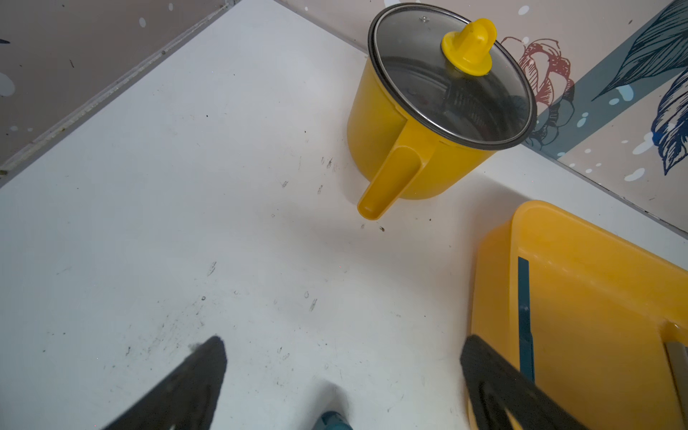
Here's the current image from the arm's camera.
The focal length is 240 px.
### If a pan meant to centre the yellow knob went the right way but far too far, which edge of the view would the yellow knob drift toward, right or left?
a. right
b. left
b

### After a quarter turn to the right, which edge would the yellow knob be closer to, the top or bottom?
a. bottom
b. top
a

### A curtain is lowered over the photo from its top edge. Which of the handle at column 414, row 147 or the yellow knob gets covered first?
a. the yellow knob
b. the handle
a

